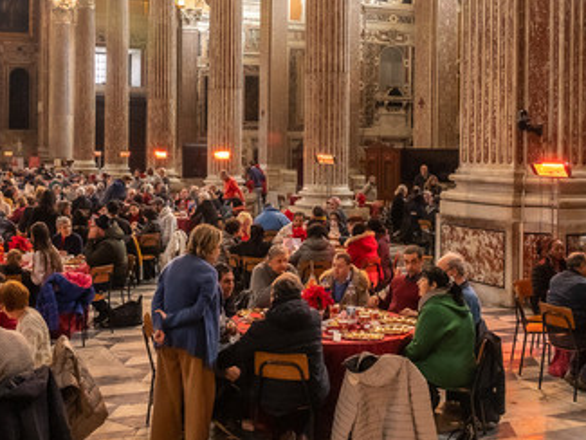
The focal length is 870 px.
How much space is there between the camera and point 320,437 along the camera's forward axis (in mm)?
5416

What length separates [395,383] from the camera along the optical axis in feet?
15.5

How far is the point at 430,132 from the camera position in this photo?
20.0 metres

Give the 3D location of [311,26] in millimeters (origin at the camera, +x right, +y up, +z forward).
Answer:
(294, 3174, 14081)

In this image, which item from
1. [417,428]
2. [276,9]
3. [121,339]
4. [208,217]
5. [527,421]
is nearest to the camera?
[417,428]

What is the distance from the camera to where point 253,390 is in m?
4.98

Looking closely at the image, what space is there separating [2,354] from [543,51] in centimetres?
638

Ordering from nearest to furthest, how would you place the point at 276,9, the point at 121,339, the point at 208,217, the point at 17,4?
the point at 121,339 → the point at 208,217 → the point at 276,9 → the point at 17,4

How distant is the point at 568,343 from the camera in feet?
21.0

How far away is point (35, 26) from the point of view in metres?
34.7

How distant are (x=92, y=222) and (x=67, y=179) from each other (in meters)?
12.0

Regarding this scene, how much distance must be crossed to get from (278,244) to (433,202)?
8.97 meters

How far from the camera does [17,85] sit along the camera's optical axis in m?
35.0

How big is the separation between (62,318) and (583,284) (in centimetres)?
437

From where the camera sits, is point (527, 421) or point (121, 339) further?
point (121, 339)

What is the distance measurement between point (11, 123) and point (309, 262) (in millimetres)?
29792

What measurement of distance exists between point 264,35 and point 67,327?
18.5 meters

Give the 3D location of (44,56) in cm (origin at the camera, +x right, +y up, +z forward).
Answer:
(-1006, 658, 3438)

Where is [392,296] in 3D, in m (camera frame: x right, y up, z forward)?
(0.74, -0.57, 6.69)

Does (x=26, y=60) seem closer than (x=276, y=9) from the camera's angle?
No

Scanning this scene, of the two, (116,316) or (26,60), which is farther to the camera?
(26,60)

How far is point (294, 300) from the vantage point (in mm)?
4890

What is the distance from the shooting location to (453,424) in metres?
5.41
